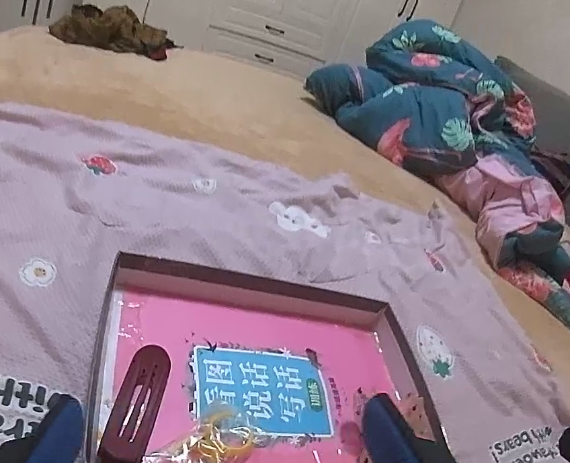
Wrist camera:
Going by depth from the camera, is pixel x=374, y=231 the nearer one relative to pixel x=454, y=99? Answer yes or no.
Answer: Yes.
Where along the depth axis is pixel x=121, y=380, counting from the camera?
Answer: From where the picture was taken, pixel x=121, y=380 is about 0.288 metres away.
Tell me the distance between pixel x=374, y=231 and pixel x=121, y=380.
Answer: The distance from pixel x=374, y=231 to pixel x=121, y=380 is 0.508 metres.
